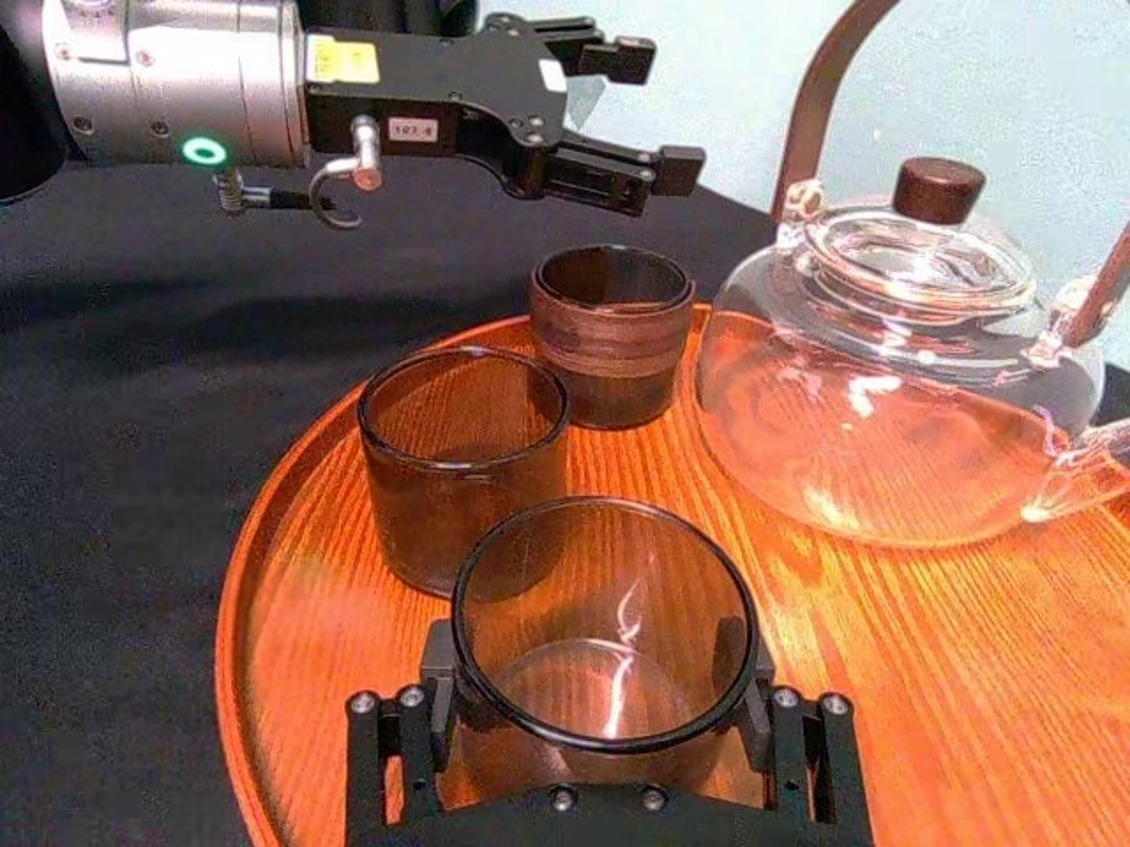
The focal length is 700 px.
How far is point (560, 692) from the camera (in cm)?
18.8
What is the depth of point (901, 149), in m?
0.46
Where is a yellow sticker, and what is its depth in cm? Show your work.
Pixel: (345, 59)
Edge pixels: (308, 58), (377, 60)
Size in the image = sqrt((377 - 308)^2 + (60 - 58)^2) = 69 px
Actual size ≈ 2.5 cm
Distance from the camera = focal length * actual size / size in the image = 700 * 2.5 / 69 = 25.4 cm
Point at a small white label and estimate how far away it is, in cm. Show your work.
Pixel: (410, 127)
Edge pixels: (387, 129), (438, 129)
Size in the image = 438 - 387 = 51 px
Actual size ≈ 1.9 cm
Distance from the camera = focal length * actual size / size in the image = 700 * 1.9 / 51 = 26.1 cm
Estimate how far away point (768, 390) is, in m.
0.25
